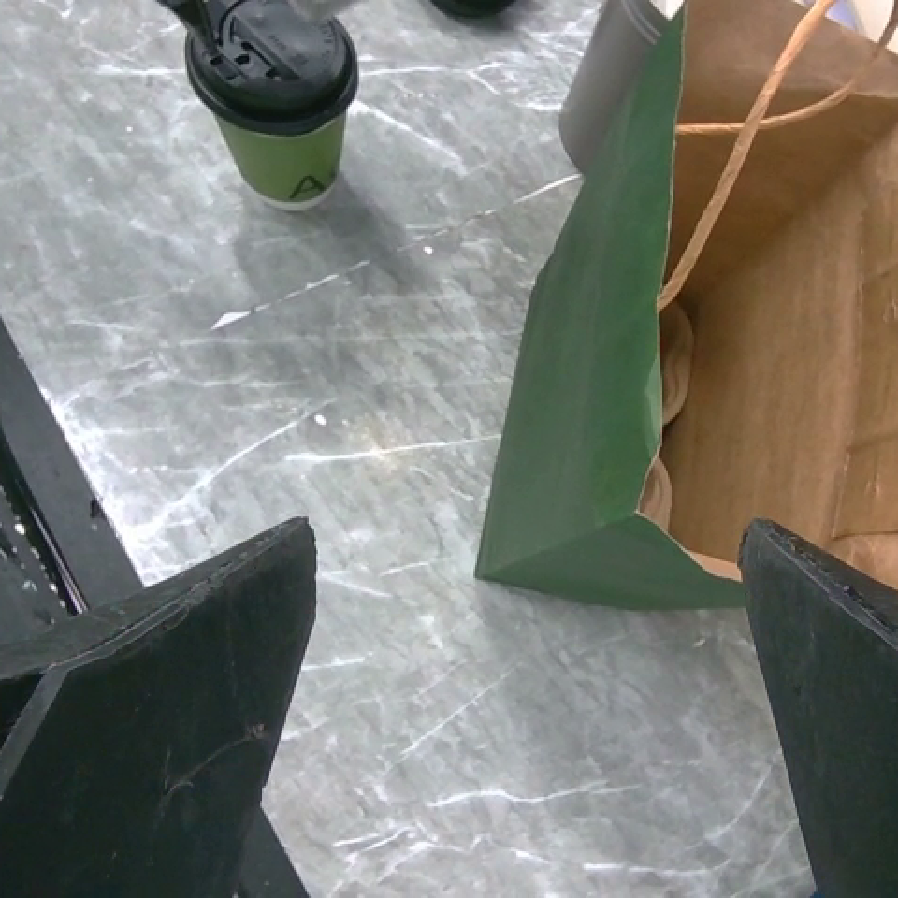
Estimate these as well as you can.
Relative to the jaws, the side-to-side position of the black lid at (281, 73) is 144 mm to the left.
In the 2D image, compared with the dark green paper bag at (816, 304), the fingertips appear lower.
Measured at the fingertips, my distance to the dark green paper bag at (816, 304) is 260 mm.
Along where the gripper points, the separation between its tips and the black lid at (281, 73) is 322 mm.
